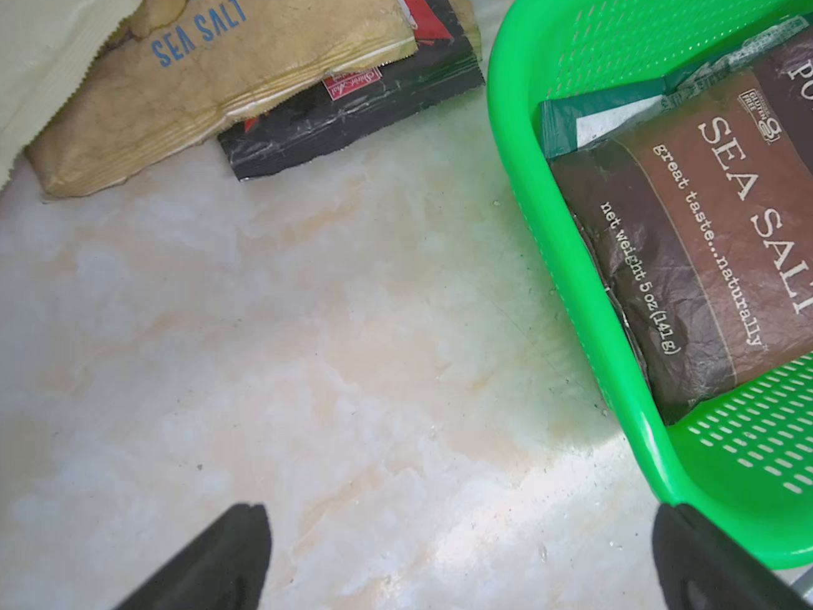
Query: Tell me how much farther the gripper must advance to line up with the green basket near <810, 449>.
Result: About 8.8 cm along the axis.
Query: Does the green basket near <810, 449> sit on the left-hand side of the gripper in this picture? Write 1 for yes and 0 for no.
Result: 0
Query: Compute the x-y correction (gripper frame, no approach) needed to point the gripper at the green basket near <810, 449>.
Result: The gripper should go 18.1 cm right and 7.8 cm down.
